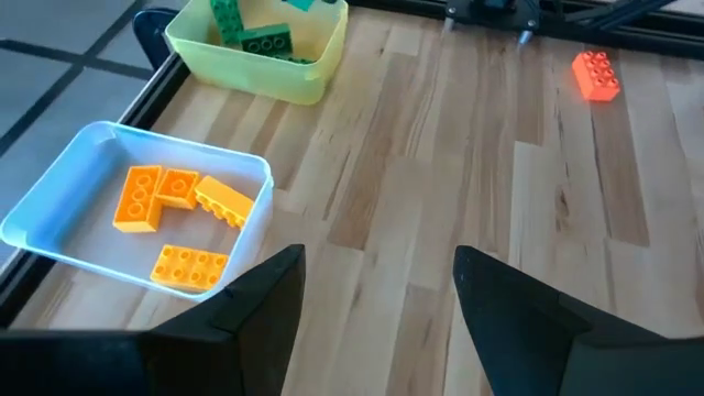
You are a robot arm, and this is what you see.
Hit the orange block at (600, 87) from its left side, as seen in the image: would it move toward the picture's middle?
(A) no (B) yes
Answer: (A) no
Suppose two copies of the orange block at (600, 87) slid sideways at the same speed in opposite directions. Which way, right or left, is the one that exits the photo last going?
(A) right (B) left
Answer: (B) left
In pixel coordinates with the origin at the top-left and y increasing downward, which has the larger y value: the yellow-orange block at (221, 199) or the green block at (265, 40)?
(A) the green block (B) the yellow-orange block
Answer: (B) the yellow-orange block
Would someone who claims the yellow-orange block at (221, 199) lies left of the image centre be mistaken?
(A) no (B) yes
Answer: (A) no
